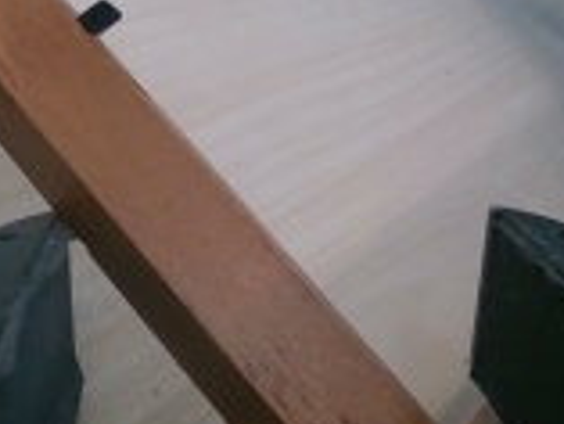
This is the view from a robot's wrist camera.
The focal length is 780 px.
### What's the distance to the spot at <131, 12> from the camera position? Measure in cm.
Its depth is about 18.0 centimeters.

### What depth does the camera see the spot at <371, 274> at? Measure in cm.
17.9 centimeters.

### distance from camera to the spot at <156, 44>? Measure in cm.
It's 18.0 centimeters away.

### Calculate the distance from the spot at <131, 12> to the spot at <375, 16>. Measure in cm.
About 9.2 centimeters, straight-line.

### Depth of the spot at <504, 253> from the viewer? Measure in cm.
9.7 centimeters from the camera.

